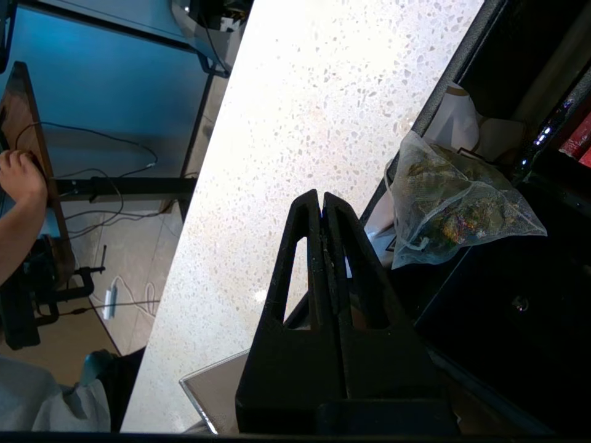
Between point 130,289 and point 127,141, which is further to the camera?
point 130,289

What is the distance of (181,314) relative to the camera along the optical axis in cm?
44.8

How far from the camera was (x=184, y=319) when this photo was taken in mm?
447

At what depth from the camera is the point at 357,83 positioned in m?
0.28

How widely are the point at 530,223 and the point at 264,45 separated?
267mm

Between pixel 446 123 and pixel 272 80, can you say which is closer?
pixel 446 123

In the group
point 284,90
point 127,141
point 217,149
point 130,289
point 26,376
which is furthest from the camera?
point 130,289

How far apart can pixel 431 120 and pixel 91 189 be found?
4.070ft

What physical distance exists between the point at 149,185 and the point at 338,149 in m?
1.20

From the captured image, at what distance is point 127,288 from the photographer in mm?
2330

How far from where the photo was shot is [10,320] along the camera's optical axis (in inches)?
32.03

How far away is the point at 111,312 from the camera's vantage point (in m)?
2.50

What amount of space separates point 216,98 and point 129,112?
360mm

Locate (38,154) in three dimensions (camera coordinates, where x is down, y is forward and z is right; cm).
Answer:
(-14.6, 86.8, -56.0)

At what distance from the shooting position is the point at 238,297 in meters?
0.38

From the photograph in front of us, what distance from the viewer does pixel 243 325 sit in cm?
37.4

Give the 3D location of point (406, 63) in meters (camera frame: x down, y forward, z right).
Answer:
(-0.099, 0.254, 0.069)

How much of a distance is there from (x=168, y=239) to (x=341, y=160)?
1.83 metres

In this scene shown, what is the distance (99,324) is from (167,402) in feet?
7.93

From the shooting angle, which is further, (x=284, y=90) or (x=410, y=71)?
(x=284, y=90)

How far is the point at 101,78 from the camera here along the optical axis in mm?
1475

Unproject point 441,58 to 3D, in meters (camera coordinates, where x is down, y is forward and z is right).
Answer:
(-0.095, 0.239, 0.086)

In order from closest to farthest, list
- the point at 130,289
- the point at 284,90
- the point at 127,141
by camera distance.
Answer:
the point at 284,90 < the point at 127,141 < the point at 130,289
